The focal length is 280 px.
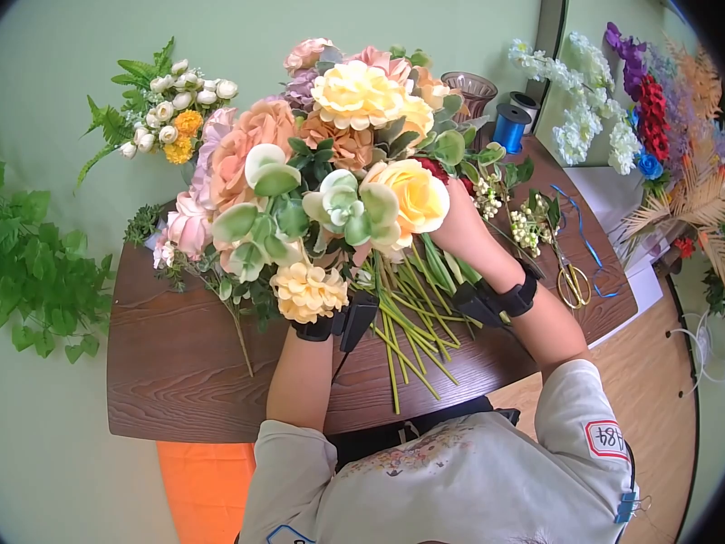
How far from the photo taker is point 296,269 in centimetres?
14.3

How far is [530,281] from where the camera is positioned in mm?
246

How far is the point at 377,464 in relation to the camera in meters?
0.240

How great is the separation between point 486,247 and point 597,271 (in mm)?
409

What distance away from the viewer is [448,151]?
0.161 meters

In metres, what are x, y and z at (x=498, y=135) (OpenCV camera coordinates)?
(0.341, -0.335, 0.573)

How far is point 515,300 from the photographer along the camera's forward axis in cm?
24.9

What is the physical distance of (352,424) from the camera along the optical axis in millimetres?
359

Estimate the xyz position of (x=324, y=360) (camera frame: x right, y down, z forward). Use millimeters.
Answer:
(-43, 100, 304)

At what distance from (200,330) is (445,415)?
49.6 centimetres

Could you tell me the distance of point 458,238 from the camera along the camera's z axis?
0.240m

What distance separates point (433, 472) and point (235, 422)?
1.042ft

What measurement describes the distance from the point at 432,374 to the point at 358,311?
0.589 ft

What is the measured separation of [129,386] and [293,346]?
455 millimetres

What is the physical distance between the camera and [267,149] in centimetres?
11.4

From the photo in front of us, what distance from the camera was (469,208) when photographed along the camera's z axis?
0.237m

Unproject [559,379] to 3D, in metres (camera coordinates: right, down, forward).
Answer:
(0.224, 0.117, 0.240)
